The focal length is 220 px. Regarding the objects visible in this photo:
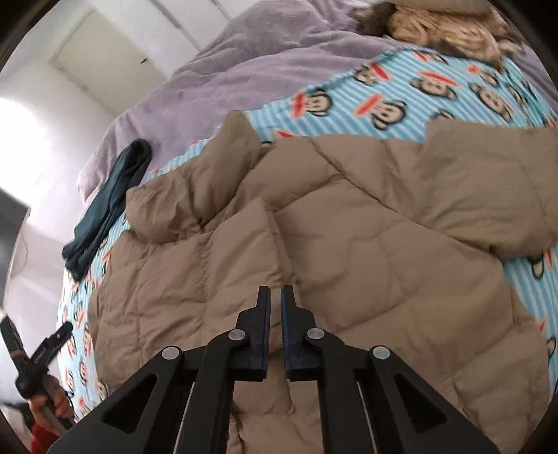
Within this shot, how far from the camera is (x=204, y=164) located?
23.8cm

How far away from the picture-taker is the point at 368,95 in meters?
0.258

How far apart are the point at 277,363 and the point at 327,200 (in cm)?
14.1

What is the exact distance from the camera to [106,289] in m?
0.246

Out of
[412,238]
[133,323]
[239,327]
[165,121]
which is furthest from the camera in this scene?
[165,121]

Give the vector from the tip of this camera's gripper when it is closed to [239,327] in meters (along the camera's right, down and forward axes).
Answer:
(-0.015, 0.001, -0.043)

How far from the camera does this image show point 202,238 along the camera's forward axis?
0.220 m

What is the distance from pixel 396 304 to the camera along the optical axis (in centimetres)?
12.4

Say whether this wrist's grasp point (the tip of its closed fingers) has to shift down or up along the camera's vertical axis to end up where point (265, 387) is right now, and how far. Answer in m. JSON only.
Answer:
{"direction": "down", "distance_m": 0.078}

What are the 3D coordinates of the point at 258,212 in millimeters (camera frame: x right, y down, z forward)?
(-13, -24, 192)

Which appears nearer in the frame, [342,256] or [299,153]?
[342,256]

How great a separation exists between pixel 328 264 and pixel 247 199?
0.378 ft

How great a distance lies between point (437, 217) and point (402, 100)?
0.726 ft

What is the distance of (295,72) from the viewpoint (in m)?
0.378

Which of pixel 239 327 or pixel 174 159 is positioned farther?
pixel 174 159

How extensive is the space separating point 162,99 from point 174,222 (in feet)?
2.246

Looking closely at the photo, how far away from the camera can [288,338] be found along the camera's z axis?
78 mm

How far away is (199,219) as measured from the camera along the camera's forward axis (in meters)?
0.246

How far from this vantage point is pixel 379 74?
267mm

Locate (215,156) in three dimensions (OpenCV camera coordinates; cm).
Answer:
(-6.8, -9.5, 23.1)

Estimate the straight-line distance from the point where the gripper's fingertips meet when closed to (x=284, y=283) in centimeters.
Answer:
3.0

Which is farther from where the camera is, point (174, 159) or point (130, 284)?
point (174, 159)

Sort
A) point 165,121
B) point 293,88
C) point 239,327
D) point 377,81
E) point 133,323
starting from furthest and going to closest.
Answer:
point 165,121
point 293,88
point 377,81
point 133,323
point 239,327

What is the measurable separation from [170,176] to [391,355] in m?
0.312

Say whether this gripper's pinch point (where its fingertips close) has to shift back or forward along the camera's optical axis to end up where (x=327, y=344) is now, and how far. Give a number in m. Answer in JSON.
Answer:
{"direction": "back", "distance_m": 0.059}

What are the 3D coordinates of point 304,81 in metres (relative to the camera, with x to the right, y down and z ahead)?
(0.063, -0.316, 0.346)

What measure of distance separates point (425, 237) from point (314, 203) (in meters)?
0.101
